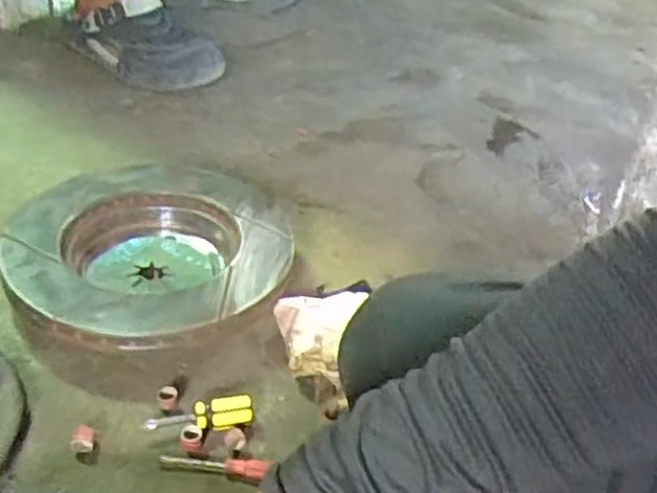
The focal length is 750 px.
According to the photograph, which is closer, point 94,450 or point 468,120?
point 94,450

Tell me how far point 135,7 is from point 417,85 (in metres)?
0.432

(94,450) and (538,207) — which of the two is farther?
(538,207)

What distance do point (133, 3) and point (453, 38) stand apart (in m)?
0.613

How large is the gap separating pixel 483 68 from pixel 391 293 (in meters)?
0.893

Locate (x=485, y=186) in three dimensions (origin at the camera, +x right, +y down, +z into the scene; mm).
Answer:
(192, -73, 919)

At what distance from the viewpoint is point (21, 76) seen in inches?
40.50

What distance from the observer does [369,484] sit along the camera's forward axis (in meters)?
0.289

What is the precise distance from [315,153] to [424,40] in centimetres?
53.1

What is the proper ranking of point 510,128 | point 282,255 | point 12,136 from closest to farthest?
point 282,255 < point 12,136 < point 510,128

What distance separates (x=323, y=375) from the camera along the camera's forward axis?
59.8 cm

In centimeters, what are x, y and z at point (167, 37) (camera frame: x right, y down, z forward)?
(-21.5, -28.0, 101.0)

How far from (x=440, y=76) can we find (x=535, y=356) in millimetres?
993

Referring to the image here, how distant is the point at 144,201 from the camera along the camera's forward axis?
2.456ft

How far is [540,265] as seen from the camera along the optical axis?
2.623ft

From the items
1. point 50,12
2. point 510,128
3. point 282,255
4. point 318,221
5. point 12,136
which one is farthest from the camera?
point 50,12

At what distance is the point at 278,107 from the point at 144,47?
0.641ft

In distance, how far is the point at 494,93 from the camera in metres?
1.171

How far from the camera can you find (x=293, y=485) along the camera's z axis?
0.988 ft

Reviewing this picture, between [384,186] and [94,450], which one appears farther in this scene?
[384,186]

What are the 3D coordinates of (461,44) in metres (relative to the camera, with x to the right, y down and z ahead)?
(0.240, -0.364, 1.358)

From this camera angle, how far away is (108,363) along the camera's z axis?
613 mm

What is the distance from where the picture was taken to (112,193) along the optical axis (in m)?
0.749
